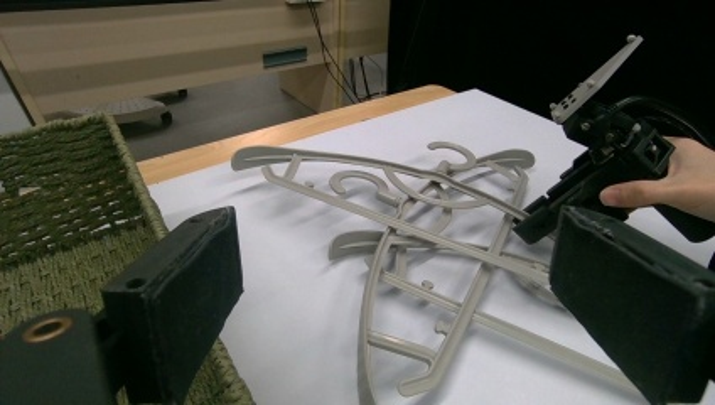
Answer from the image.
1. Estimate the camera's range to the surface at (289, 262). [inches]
13.5 in from the camera.
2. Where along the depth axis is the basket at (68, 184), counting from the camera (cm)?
That's 31.1 cm.
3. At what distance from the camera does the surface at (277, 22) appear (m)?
I'd estimate 1.457 m.
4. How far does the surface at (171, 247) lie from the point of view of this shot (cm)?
7.2 cm or so.
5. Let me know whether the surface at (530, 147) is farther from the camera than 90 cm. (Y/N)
N
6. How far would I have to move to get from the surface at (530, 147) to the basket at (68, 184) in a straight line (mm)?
I'd say 562 mm.
